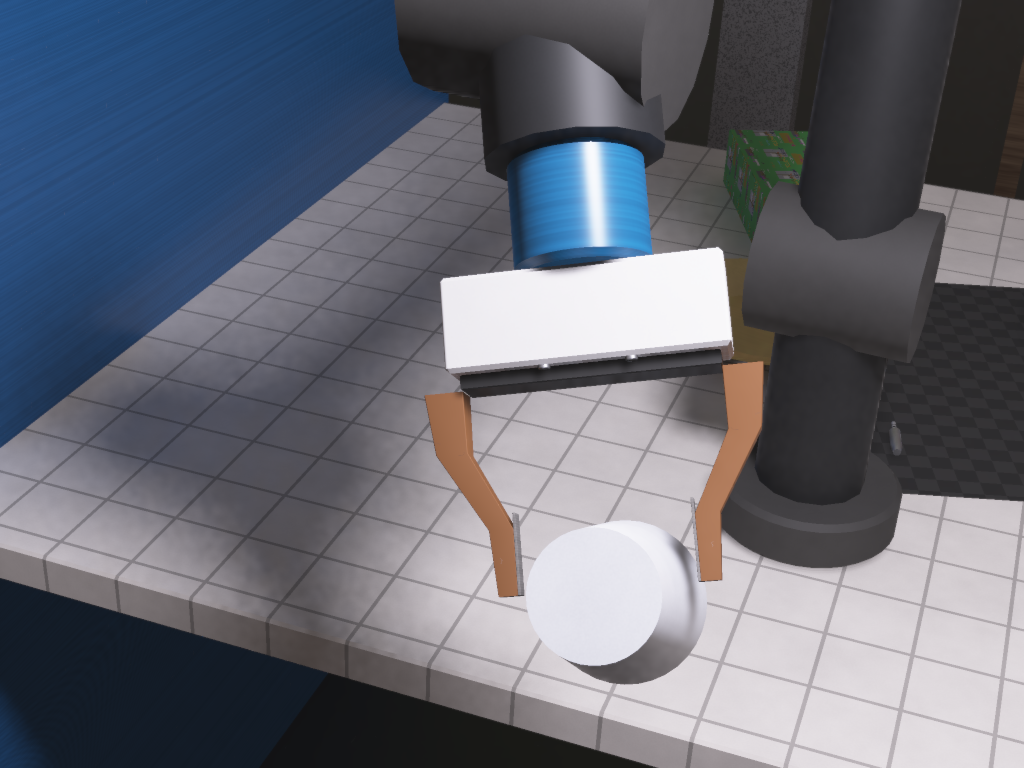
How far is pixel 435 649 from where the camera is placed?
0.909 meters

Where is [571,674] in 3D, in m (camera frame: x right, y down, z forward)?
(0.035, 0.172, 0.895)

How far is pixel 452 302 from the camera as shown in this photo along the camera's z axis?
1.940 ft

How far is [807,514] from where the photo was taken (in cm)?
99.0

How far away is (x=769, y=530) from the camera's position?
39.00 inches

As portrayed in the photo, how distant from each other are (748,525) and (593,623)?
0.493 meters

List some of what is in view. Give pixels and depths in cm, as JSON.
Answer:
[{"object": "cup", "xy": [618, 601], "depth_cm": 52.4}]

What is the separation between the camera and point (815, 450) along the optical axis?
0.981m

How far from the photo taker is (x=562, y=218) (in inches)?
22.78

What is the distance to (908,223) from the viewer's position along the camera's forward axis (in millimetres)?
913

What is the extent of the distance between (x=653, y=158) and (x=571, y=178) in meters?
0.053

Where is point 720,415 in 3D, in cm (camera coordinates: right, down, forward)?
(16.1, 2.4, 116.7)

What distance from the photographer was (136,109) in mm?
1154

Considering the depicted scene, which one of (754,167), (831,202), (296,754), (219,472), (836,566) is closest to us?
(831,202)

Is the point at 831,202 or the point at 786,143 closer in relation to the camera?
the point at 831,202

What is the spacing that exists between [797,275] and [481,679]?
308 millimetres

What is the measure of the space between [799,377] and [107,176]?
0.537 m

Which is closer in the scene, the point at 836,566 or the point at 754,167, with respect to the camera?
the point at 836,566
